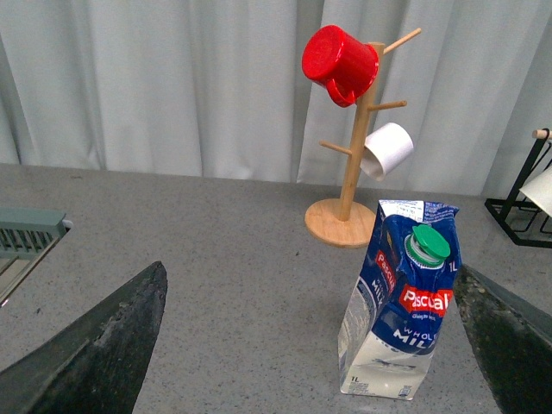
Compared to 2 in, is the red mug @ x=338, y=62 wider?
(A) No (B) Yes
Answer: (B)
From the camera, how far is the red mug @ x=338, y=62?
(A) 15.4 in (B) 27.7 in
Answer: (A)
